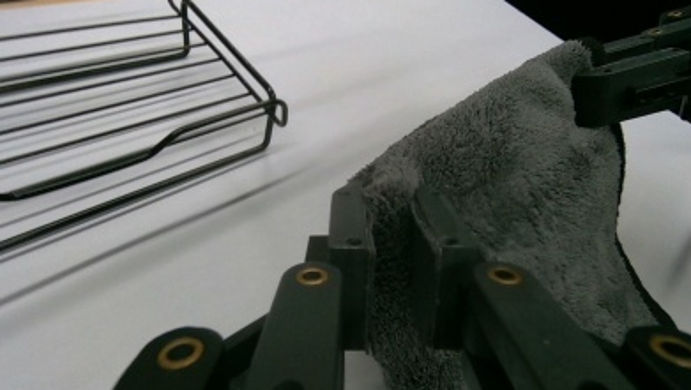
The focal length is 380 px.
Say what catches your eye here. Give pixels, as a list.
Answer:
- wire rack [105,115]

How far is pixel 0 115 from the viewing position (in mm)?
211

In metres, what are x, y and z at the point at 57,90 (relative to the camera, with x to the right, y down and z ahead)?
(-0.176, -0.064, 0.231)

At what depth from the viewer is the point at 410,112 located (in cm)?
30.6

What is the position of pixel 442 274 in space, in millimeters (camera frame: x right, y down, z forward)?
(19, 15, 74)

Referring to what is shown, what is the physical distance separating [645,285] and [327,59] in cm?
28.4

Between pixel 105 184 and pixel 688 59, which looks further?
pixel 105 184

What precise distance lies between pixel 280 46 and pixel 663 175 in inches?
13.89

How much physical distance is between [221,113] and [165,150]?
1.64 inches

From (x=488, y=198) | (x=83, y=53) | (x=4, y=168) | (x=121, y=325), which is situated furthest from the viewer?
(x=83, y=53)

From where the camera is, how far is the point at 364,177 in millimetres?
105

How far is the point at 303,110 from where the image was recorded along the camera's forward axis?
10.85 inches

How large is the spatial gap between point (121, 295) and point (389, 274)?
13.4 cm

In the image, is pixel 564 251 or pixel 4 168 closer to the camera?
pixel 564 251

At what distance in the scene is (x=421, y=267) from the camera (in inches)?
3.37

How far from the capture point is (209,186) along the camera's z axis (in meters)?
0.217

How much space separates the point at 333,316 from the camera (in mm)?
61

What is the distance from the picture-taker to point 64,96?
230mm
